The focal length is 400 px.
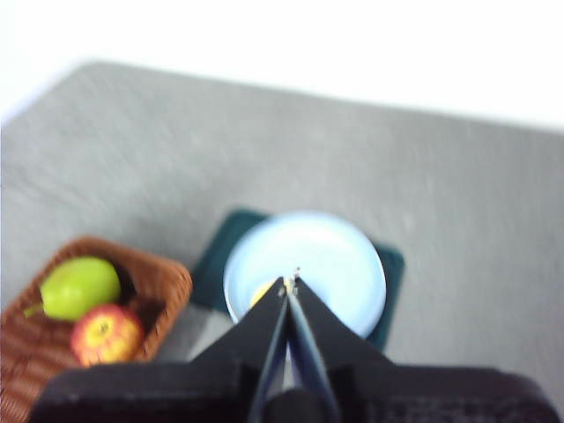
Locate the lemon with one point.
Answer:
[262, 292]

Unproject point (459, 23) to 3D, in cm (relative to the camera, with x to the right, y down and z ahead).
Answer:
(26.4, -29.0, 62.0)

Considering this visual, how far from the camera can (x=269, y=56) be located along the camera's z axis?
0.785 m

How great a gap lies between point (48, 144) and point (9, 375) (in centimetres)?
45.3

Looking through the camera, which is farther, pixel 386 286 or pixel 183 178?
pixel 183 178

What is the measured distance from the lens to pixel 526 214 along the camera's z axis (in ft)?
1.866

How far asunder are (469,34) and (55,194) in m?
0.718

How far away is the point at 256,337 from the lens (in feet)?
0.291

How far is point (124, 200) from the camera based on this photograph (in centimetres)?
64.7

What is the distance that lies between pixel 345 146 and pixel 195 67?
40.4cm

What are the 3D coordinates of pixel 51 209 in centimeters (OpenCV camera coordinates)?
(-38.3, -0.2, 64.5)

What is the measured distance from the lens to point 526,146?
25.80 inches

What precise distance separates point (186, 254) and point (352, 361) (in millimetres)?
514

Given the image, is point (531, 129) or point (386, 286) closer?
point (386, 286)

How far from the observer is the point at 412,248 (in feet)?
1.794

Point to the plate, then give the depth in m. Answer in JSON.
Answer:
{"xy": [344, 265], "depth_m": 0.523}

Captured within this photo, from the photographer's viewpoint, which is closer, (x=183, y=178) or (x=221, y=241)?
(x=221, y=241)

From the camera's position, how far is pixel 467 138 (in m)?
0.679

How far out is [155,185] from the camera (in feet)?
2.182
